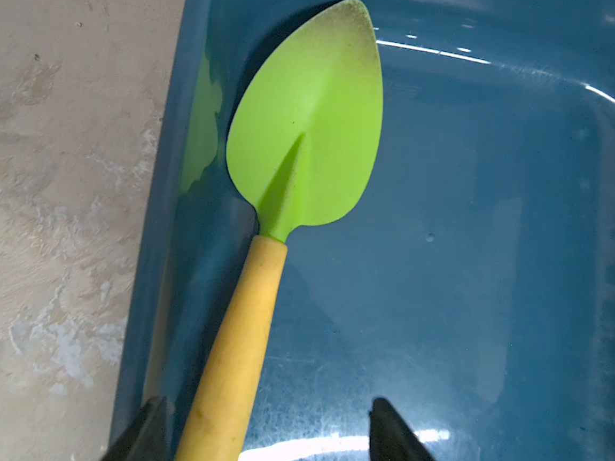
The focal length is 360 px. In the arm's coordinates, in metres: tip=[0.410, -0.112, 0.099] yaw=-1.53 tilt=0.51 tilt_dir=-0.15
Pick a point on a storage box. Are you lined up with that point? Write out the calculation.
Storage box: at (610, 94)
Spot straight below the gripper: (259, 317)
Error right in the picture ≈ 0.187 m
Error up in the picture ≈ 0.097 m
Picture right, in the arm's axes = (cos(yaw), sin(yaw)) = (cos(-1.53), sin(-1.53)) = (0.041, -0.999)
Picture up, in the arm's axes = (-sin(yaw), cos(yaw)) = (0.999, 0.041)
Move = error right · picture right + error up · picture up = 0.187 · (0.041, -0.999) + 0.097 · (0.999, 0.041) = (0.105, -0.183) m
New position = tip + move = (0.410, -0.112) + (0.105, -0.183) = (0.515, -0.295) m
Length of the move = √(0.105² + (-0.183)²) = 0.211 m
Lined up (within 0.02 m)? 0.211 ≥ 0.02, so no
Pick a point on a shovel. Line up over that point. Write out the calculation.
Shovel: at (304, 121)
Spot straight below the gripper: (259, 317)
Error right in the picture ≈ 0.021 m
Error up in the picture ≈ 0.079 m
Picture right, in the arm's axes = (cos(yaw), sin(yaw)) = (cos(-1.53), sin(-1.53)) = (0.041, -0.999)
Picture up, in the arm's axes = (-sin(yaw), cos(yaw)) = (0.999, 0.041)
Move = error right · picture right + error up · picture up = 0.021 · (0.041, -0.999) + 0.079 · (0.999, 0.041) = (0.080, -0.018) m
New position = tip + move = (0.410, -0.112) + (0.080, -0.018) = (0.490, -0.130) m
Length of the move = √(0.080² + (-0.018)²) = 0.082 m
Lined up already (within 0.02 m)? 0.082 ≥ 0.02, so no
